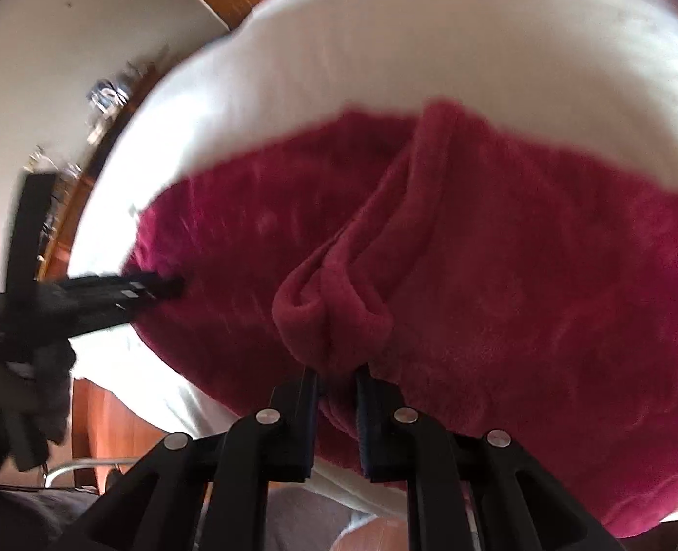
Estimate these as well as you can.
range the pants located at (532, 282) to the white sheet located at (386, 38) - 307 mm
the spot at pixel (238, 203) distance from the spot at pixel (180, 288) - 95 mm
range the spot at pixel (447, 142) to the spot at pixel (493, 328) - 115 mm
larger camera distance the pants located at (532, 282) or the white sheet located at (386, 38) - the white sheet
viewer distance to the spot at pixel (507, 243) - 153 mm
the spot at pixel (238, 203) camera range - 249 mm
closer to camera (the spot at pixel (447, 142) vs the spot at pixel (493, 328)) - the spot at pixel (493, 328)
